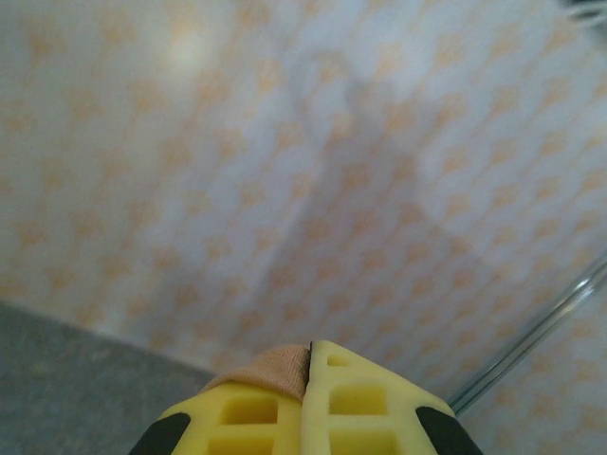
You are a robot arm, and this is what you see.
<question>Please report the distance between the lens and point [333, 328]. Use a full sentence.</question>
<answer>The depth of point [333, 328] is 82.7 centimeters.</answer>
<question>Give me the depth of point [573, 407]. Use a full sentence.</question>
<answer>The distance between the lens and point [573, 407] is 79.0 centimeters.</answer>
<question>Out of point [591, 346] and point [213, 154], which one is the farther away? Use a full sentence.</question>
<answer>Of the two, point [591, 346] and point [213, 154], the farther is point [591, 346].</answer>
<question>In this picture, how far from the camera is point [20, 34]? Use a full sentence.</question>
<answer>From the lens, point [20, 34] is about 49.7 centimeters away.</answer>
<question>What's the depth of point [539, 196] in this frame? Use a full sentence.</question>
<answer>The range from the camera to point [539, 196] is 74.1 centimeters.</answer>
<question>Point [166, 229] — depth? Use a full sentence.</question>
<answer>The camera is separated from point [166, 229] by 66.0 centimeters.</answer>
